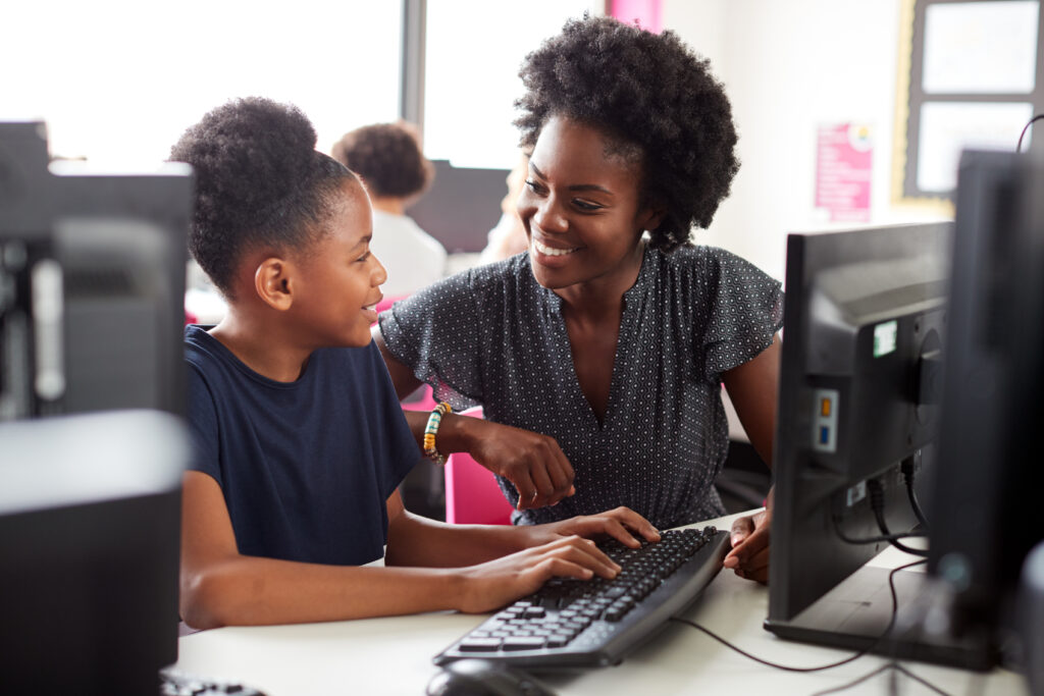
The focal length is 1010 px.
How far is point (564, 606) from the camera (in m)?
0.884
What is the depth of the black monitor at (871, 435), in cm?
89.0
